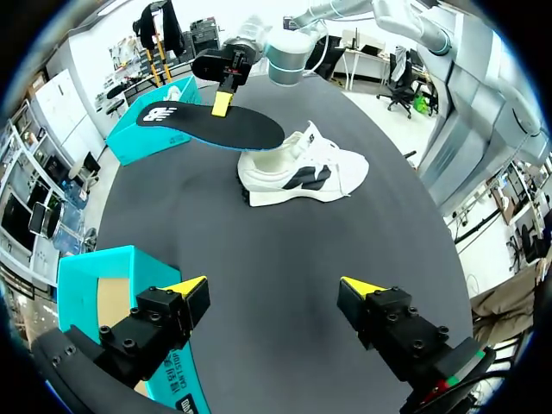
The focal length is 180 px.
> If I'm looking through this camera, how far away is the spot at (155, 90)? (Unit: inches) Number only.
22.3
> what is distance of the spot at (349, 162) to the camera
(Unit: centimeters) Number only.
35.5
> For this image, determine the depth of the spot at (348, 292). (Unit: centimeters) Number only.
9.1
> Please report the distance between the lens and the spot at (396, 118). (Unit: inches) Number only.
77.0
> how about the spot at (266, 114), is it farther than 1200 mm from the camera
Nope.
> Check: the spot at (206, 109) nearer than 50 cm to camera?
Yep.
